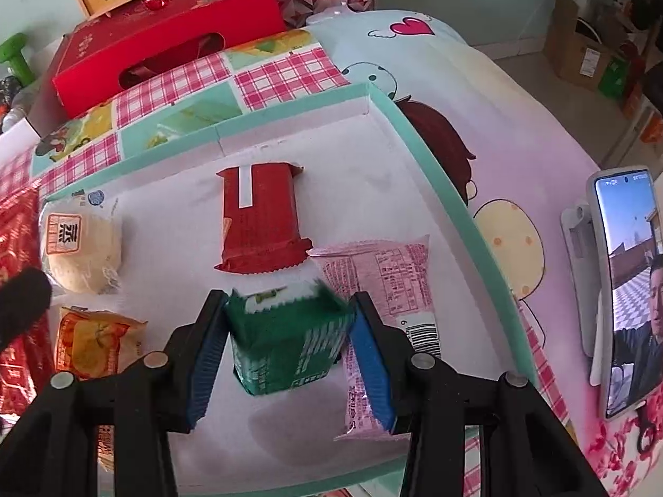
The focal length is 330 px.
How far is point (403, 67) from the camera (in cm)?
27.4
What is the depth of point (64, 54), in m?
0.380
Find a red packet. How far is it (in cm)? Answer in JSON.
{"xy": [263, 240], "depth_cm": 17.5}
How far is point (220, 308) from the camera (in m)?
0.110
